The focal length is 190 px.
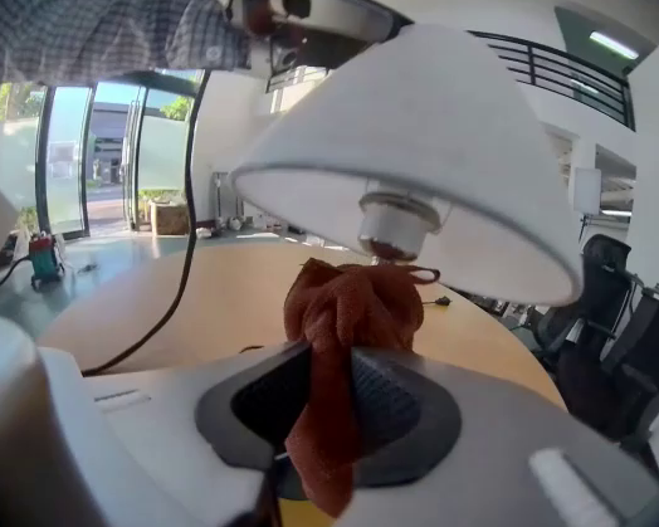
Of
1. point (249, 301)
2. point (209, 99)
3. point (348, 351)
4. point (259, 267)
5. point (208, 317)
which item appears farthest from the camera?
point (209, 99)

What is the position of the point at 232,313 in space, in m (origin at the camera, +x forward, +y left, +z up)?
(0.326, 0.180, -0.095)

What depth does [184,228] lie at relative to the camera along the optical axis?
274.1cm

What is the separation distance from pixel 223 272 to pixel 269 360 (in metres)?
0.450

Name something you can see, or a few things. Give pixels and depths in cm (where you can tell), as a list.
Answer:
- rust-red cloth (345, 311): 10.7 cm
- shade (438, 135)
- lamp socket (387, 232)

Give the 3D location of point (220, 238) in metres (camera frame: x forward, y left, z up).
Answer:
(2.944, 1.843, 0.408)

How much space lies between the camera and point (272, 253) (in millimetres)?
634

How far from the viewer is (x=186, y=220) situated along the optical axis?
2.749 metres

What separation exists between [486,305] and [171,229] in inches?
186.80

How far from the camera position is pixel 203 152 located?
103.71 inches

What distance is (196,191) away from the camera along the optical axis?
2.833m

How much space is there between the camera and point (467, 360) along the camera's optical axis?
0.950 feet

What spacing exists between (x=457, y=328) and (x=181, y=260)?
733 mm

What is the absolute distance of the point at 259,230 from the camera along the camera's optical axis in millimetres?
3777

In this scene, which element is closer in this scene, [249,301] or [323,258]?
[249,301]

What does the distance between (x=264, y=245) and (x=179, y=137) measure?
142.23 inches

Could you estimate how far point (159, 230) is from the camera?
7.894 feet
